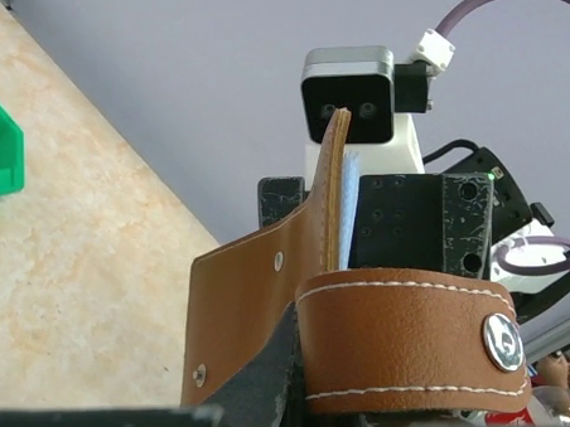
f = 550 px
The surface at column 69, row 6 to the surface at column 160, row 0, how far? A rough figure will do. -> Estimated: 165 millimeters.
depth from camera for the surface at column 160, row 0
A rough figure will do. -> Close to 889 millimeters.
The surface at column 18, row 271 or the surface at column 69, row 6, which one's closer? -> Should be the surface at column 18, row 271.
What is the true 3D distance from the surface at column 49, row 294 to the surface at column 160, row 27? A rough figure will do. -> Best guess: 489 millimeters.
